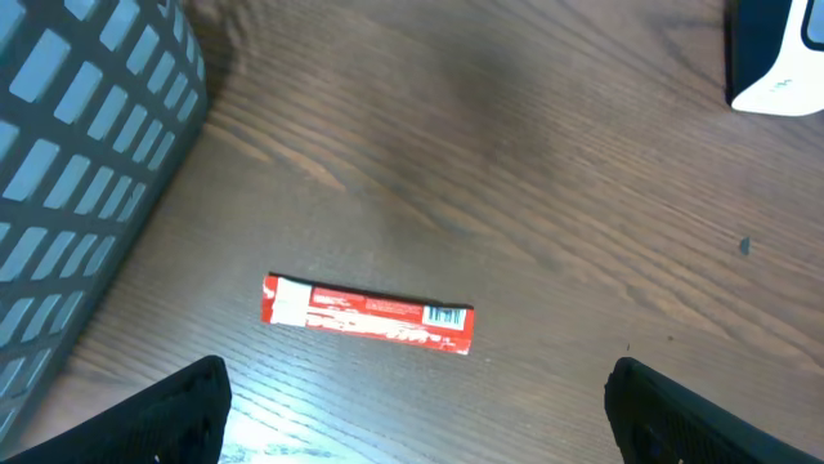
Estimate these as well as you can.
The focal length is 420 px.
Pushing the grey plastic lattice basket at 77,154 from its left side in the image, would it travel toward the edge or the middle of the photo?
the middle
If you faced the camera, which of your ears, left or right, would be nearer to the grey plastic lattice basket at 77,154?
right
